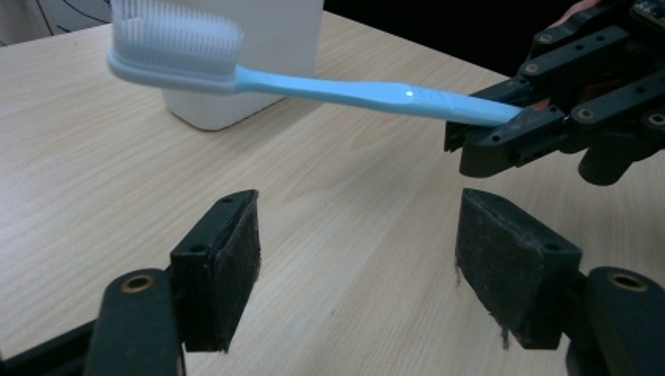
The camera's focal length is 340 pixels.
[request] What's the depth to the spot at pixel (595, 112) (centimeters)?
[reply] 13.2 centimeters
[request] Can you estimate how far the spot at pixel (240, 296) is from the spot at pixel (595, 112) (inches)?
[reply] 5.7 inches
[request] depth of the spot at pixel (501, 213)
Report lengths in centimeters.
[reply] 8.0 centimeters
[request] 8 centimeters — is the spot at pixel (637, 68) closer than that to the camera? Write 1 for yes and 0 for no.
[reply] 0
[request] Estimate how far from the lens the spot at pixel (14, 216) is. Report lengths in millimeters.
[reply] 198 millimeters
